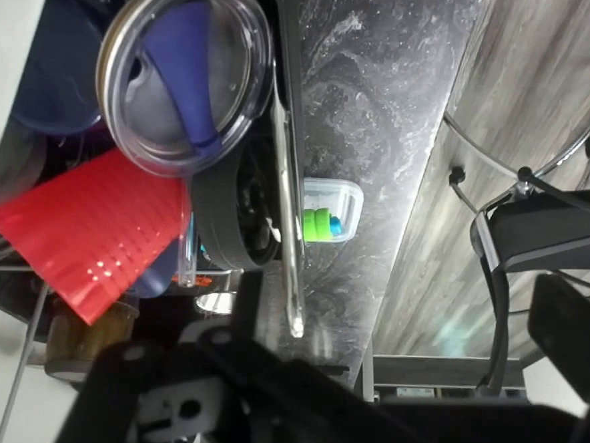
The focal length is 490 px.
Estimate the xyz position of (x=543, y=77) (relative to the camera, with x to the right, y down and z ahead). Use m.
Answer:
(0.792, -0.460, 1.546)

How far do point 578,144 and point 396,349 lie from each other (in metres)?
3.546

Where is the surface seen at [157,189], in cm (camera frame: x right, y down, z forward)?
(-7.4, -1.7, 26.6)

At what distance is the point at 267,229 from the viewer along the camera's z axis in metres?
0.275

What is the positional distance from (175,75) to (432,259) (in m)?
2.796

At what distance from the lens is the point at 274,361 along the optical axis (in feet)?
0.322

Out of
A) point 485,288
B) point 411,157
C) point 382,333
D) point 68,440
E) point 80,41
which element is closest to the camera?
point 68,440

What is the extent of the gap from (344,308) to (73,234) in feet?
2.709

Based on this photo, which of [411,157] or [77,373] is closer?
[411,157]

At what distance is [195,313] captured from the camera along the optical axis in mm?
947

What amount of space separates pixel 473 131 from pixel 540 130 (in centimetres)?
23.9

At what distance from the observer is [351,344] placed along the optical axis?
1.301 m

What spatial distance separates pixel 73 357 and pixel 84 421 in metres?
0.623

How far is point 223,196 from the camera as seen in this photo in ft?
0.818

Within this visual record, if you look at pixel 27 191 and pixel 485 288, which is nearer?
pixel 27 191

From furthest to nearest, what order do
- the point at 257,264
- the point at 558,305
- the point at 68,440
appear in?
1. the point at 257,264
2. the point at 558,305
3. the point at 68,440

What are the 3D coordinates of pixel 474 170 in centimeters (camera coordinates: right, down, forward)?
(75.1, -21.2, 202.8)

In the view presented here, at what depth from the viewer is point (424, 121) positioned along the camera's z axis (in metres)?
0.488

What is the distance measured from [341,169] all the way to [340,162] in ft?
0.042

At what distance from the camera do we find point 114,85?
0.641 ft

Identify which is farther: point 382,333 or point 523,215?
point 382,333

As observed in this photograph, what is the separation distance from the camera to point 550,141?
1823mm

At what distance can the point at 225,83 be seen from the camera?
23.4cm
